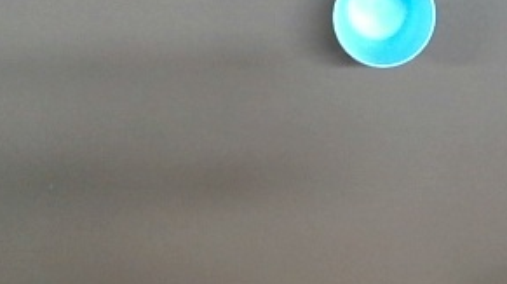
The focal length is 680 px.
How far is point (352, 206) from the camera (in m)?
0.628
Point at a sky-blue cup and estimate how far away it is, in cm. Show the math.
Location: (384, 18)
Edge pixels: (333, 16), (434, 16)
Apparent span = 434 - 333 = 101 px
Actual span ≈ 8.2 cm
Depth = focal length × actual span / apparent span = 680 × 8.2 / 101 = 55.2 cm
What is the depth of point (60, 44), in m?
0.589
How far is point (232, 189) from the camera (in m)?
0.622
